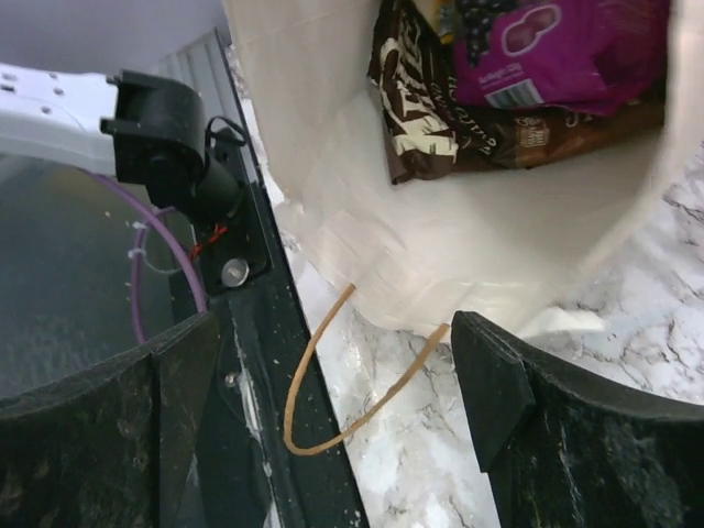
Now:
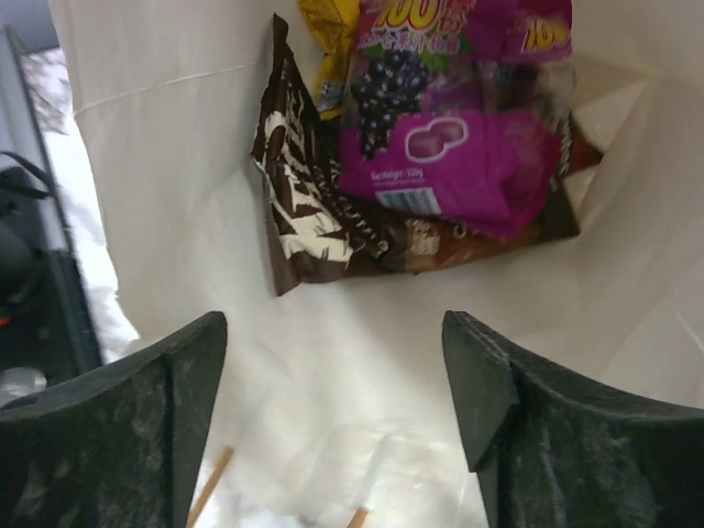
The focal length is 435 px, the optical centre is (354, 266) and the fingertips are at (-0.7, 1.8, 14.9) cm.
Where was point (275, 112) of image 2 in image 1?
[389, 39]
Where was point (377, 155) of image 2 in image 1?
[482, 59]
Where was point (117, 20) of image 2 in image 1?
out of view
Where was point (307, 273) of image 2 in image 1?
[422, 169]
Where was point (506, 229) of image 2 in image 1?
[608, 106]
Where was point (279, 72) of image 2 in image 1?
[391, 3]
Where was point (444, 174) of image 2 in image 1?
[539, 61]
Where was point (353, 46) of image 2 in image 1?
out of view
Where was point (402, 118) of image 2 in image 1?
[499, 17]
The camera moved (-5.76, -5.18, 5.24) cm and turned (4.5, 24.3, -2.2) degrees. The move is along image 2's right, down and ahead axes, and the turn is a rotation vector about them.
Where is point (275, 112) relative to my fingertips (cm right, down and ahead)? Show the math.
In image 1: (389, 39)
Lens distortion: small
Without the rotation = (389, 39) rotated by (-4.5, -24.3, 2.2) degrees = (209, 68)
Parallax in x = 209 - 275 = -66 px
Pixels from centre = 209 - 354 = -145 px
Depth = (focal length * move right - pixels from centre * move ahead) / parallax = (435 * (-5.76) - (-145) * 5.24) / (-66) = (-2505.6 - (-759.8)) / (-66) = -1745.8 / (-66) = 26.5 cm
Right of the camera = (x - centre x) * depth / focal length = (275 - 354) * 26.5 / 435 = -4.8 cm
Down from the camera = (y - centre y) * depth / focal length = (112 - 266) * 26.5 / 435 = -9.4 cm
From the fingertips = (right, down, depth) - fingertips = (-4.8, -9.4, 26.5) - (-0.7, 1.8, 14.9) = (-4.1, -11.2, 11.6) cm
Between the fingers? no
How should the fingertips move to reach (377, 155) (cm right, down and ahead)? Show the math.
In image 1: (482, 59)
Lens distortion: small
Without the rotation = (482, 59) rotated by (-4.5, -24.3, 2.2) degrees = (299, 107)
Parallax in x = 299 - 377 = -78 px
Pixels from centre = 299 - 354 = -55 px
Depth = (focal length * move right - pixels from centre * move ahead) / parallax = (435 * (-5.76) - (-55) * 5.24) / (-78) = (-2505.6 - (-288.2)) / (-78) = -2217.4 / (-78) = 28.4 cm
Right of the camera = (x - centre x) * depth / focal length = (377 - 354) * 28.4 / 435 = 1.5 cm
Down from the camera = (y - centre y) * depth / focal length = (155 - 266) * 28.4 / 435 = -7.2 cm
From the fingertips = (right, down, depth) - fingertips = (1.5, -7.2, 28.4) - (-0.7, 1.8, 14.9) = (2.2, -9.0, 13.5) cm
Between the fingers? no
